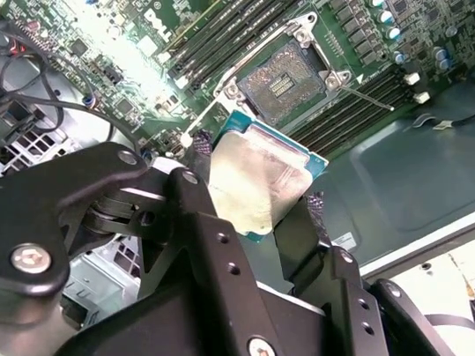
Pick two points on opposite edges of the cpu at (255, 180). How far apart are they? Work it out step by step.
Physical span ~ 4.2 cm
Edge pixels: (210, 154), (294, 203)
Span in pixels = sqrt((294 - 210)**2 + (203 - 154)**2) = 97 px
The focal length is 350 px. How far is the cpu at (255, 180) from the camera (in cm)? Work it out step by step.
Distance = focal length * physical span / span in pixels = 350 * 4.2 / 97 = 15.2 cm
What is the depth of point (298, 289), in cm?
12.6
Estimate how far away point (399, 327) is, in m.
0.101
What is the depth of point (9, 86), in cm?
29.7
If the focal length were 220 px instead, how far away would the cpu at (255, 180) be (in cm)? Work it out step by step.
Distance = focal length * physical span / span in pixels = 220 * 4.2 / 97 = 9.5 cm
